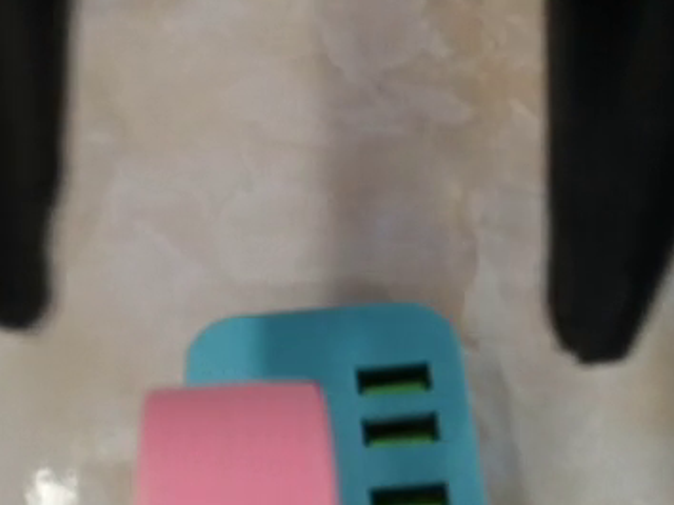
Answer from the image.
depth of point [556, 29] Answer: ~12 cm
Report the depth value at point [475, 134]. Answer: ~23 cm
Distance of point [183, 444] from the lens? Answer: ~8 cm
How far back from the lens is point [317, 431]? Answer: ~8 cm
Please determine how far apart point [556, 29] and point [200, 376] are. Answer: ~9 cm
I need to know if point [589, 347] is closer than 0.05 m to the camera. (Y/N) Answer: N
